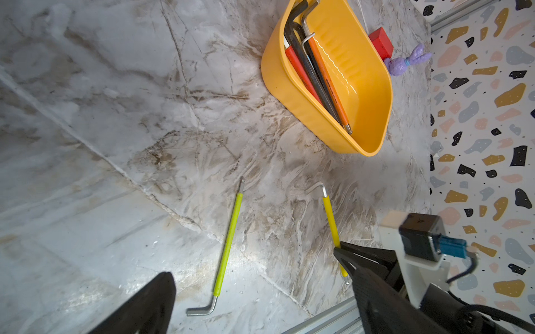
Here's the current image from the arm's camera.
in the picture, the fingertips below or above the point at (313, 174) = below
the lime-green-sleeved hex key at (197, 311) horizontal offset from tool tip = 79 mm left
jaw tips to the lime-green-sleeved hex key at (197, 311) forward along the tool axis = 68 mm
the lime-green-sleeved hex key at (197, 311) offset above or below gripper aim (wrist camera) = 148 mm down
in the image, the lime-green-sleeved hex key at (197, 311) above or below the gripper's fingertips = below
